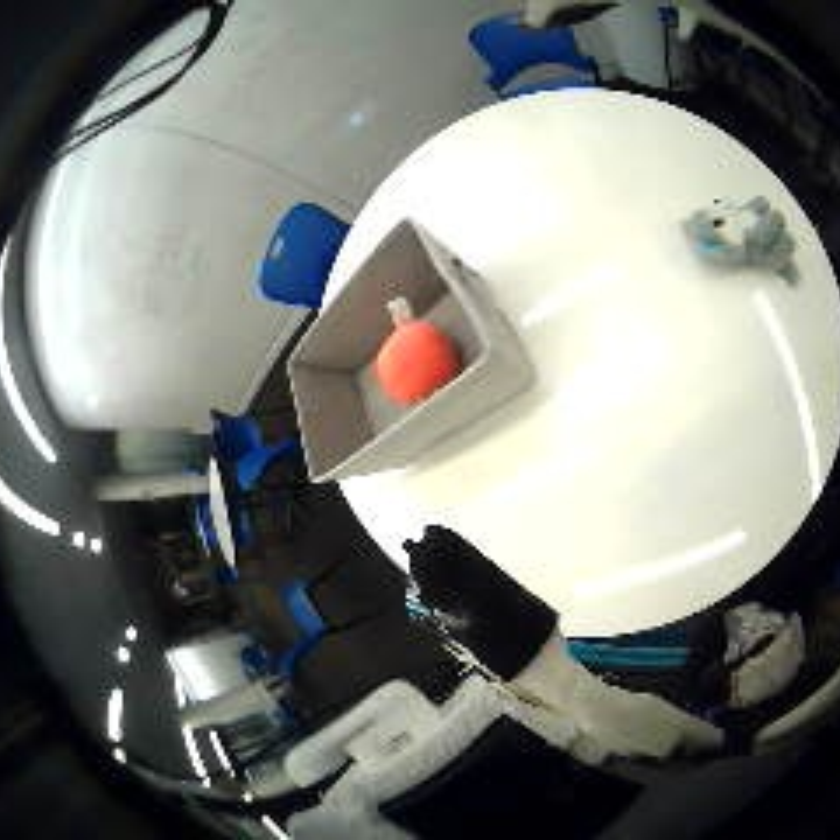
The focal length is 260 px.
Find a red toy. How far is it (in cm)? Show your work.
Location: (418, 358)
Opposite edges: (379, 381), (434, 327)
Span in the image = √((434 − 379)² + (381 − 327)²) = 77 px
Physical span ≈ 10.6 cm
Distance = focal length × physical span ÷ span in the image = 260 × 10.6 ÷ 77 = 35.8 cm
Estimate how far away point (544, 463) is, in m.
0.341
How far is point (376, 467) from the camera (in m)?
0.392
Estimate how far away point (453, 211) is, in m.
0.436
